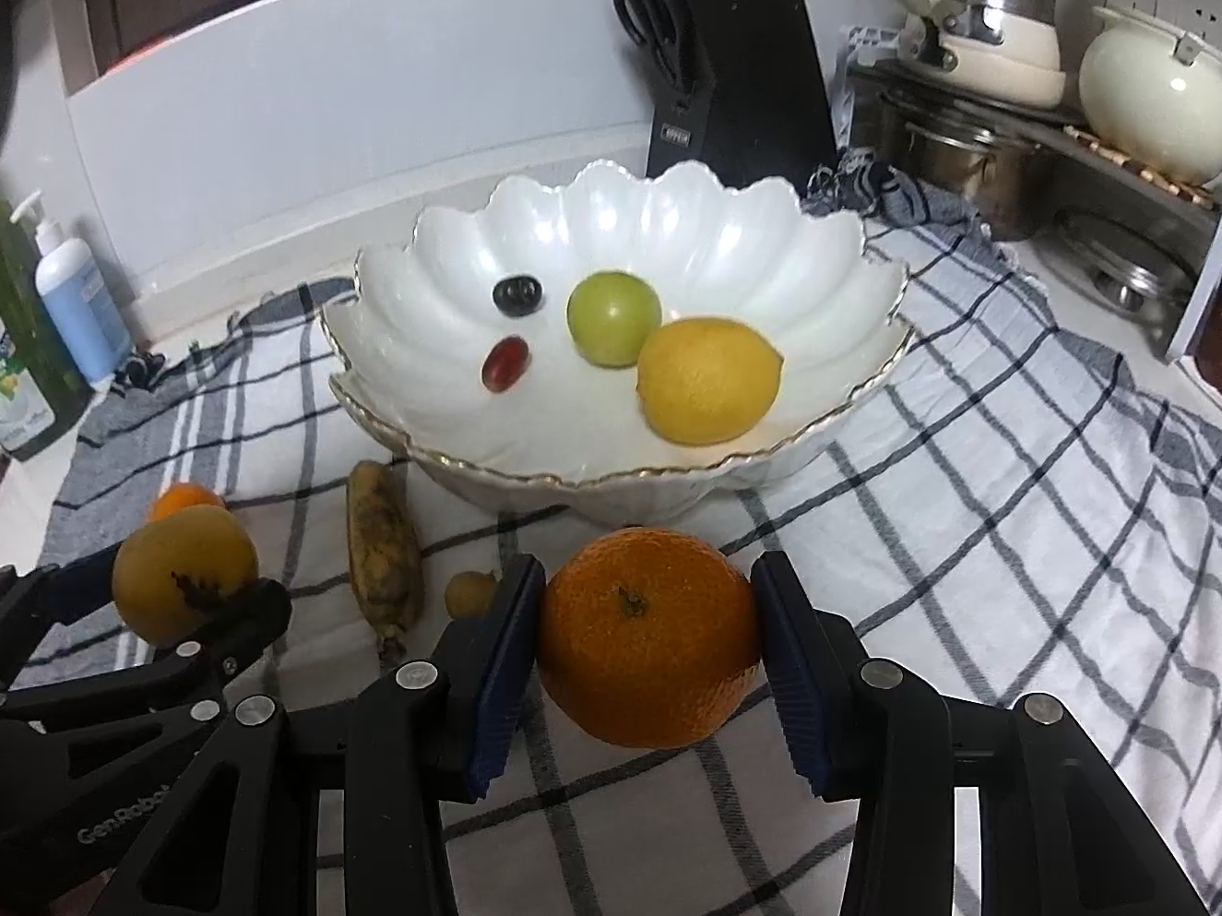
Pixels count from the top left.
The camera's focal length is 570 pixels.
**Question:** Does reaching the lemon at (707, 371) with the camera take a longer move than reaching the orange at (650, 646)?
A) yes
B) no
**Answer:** A

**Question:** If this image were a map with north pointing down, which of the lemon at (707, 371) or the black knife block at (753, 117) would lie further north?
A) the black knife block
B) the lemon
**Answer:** B

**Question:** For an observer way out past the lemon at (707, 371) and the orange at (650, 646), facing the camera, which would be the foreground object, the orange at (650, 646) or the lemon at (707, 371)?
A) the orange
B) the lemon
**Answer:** B

